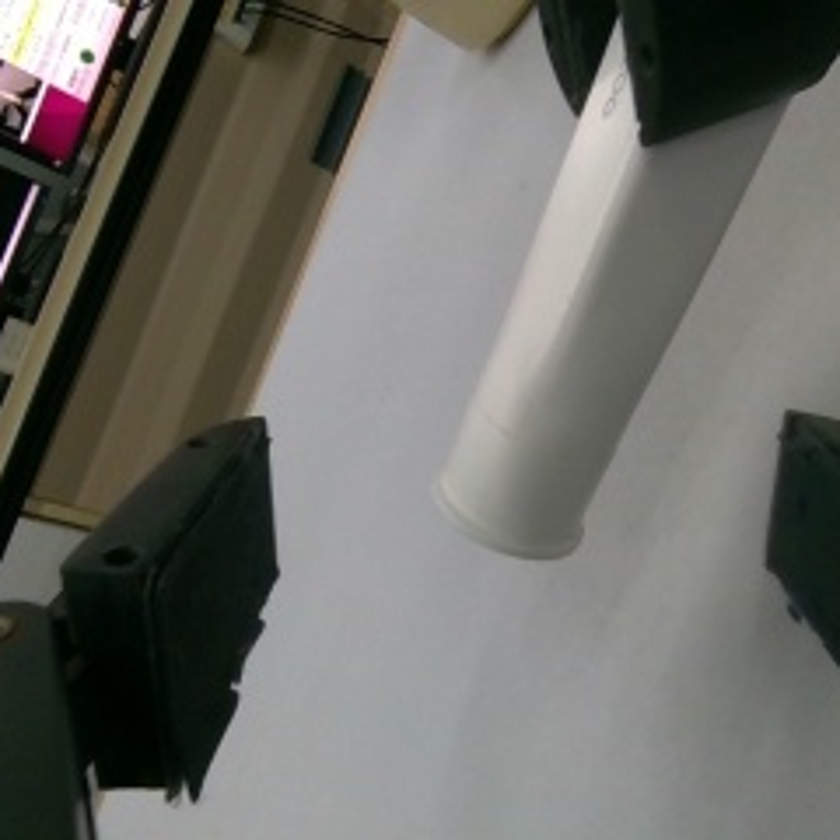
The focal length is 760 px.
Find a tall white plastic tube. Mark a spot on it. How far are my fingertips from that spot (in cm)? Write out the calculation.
Where the fingertips would meet: at (510, 470), depth: about 11.4 cm
Tall white plastic tube: at (642, 201), depth: about 9.7 cm
Ahead = object depth - fingertip depth = 9.7 - 11.4 = -1.7 cm
Right of the fingertips: about 1.6 cm
Down from the fingertips: about -3.6 cm
Straight-line distance = sqrt(ahead^2 + right^2 + down^2) = sqrt((-1.7)^2 + 1.6^2 + (-3.6)^2) = 4.3 cm
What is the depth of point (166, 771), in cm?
7.0
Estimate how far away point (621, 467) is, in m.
0.186
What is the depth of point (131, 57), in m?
1.623
